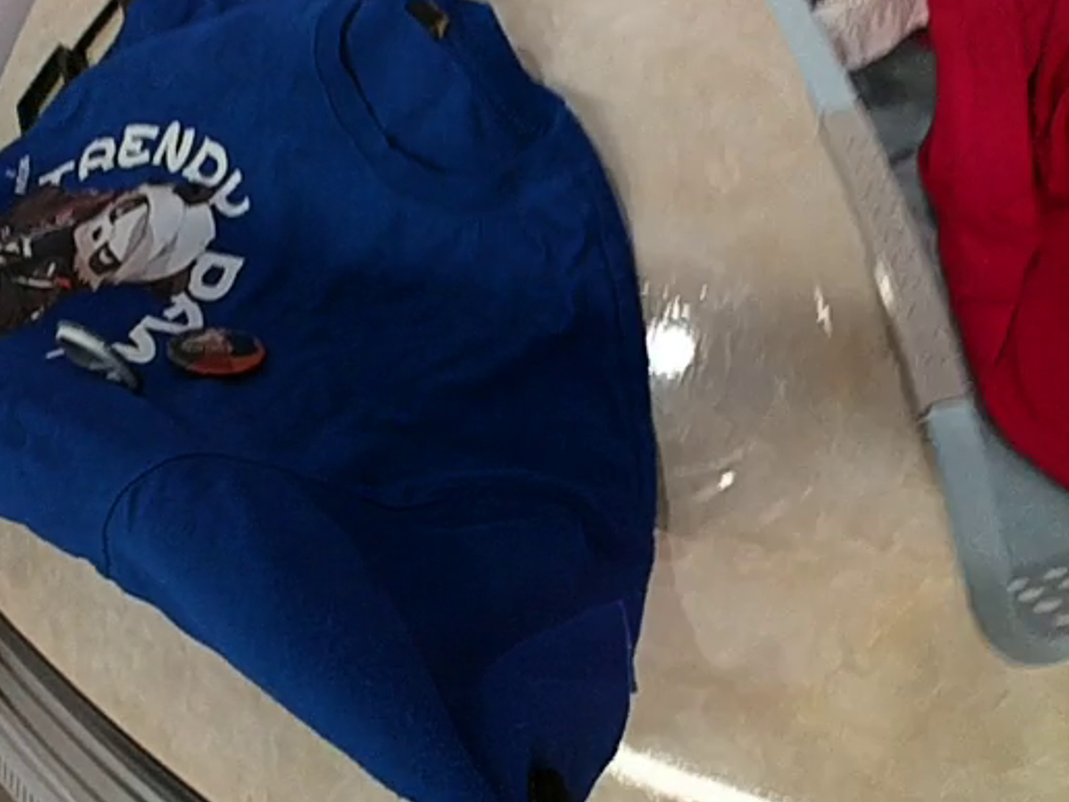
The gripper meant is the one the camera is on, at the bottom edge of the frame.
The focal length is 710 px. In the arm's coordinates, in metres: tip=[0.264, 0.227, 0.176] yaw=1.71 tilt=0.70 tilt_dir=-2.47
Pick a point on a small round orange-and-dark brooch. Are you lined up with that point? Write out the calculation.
Small round orange-and-dark brooch: pixel (218, 353)
Where the gripper would land, going straight down: (505, 797)
Gap right in the image ≈ -0.172 m
Gap up in the image ≈ 0.117 m
Image right, in the arm's axes = (cos(yaw), sin(yaw)) = (cos(1.71), sin(1.71)) = (-0.139, 0.990)
Image up, in the arm's axes = (-sin(yaw), cos(yaw)) = (-0.990, -0.139)
Move = gap right × image right + gap up × image up = -0.172 × (-0.139, 0.990) + 0.117 × (-0.990, -0.139) = (-0.092, -0.187) m
Target = tip + move = (0.264, 0.227) + (-0.092, -0.187) = (0.172, 0.040) m
Length of the move = √((-0.092)² + (-0.187)²) = 0.208 m
Lined up (within 0.02 m)? 0.208 ≥ 0.02, so no
